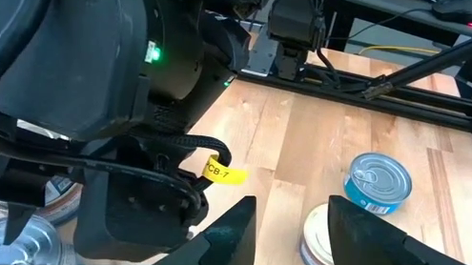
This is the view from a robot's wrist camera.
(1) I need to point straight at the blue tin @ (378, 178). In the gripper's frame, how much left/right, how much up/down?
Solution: 14.5 centimetres to the right, then 11.4 centimetres down
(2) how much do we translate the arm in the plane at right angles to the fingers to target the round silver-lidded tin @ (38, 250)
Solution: 18.5 centimetres to the left, then 9.2 centimetres down
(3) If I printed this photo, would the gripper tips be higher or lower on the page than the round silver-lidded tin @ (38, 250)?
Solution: higher
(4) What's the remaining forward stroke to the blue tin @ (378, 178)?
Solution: approx. 28.9 centimetres
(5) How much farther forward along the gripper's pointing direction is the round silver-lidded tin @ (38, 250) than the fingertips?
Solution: approx. 10.1 centimetres
